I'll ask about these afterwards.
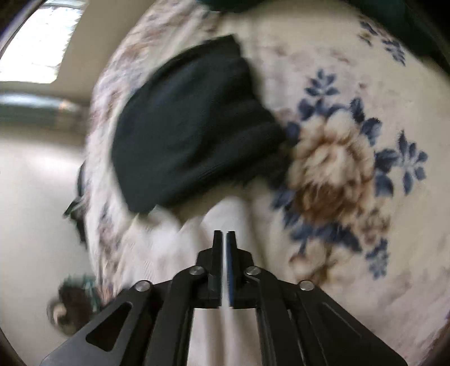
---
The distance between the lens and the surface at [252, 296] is 6.1 centimetres.
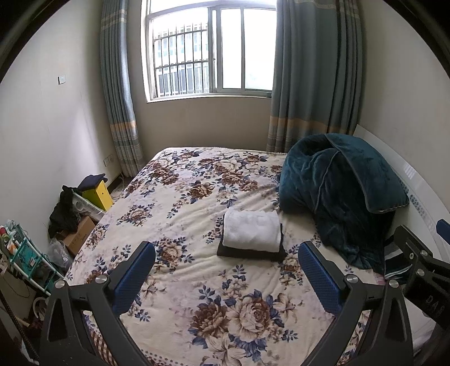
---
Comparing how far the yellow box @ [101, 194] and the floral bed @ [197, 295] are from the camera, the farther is the yellow box.
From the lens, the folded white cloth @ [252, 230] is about 71.4 centimetres away.
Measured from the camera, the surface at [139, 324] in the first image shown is 3.9 centimetres away.
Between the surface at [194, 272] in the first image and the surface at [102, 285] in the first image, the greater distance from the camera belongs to the surface at [102, 285] in the first image.
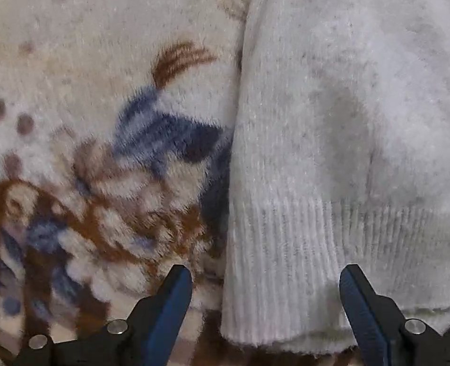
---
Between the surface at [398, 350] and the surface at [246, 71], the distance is 13.5 centimetres.
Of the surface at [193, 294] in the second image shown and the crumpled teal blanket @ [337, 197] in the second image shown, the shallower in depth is the surface at [193, 294] in the second image shown.
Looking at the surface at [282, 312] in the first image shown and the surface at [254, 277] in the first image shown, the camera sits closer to the surface at [282, 312] in the first image shown.
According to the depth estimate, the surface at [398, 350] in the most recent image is 6.0 centimetres from the camera.
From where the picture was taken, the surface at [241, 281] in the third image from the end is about 7.1 centimetres away.
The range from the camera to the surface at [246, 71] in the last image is 13.8 centimetres.
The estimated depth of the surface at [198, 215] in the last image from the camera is 15.5 centimetres.
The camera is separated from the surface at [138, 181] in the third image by 14.7 centimetres.
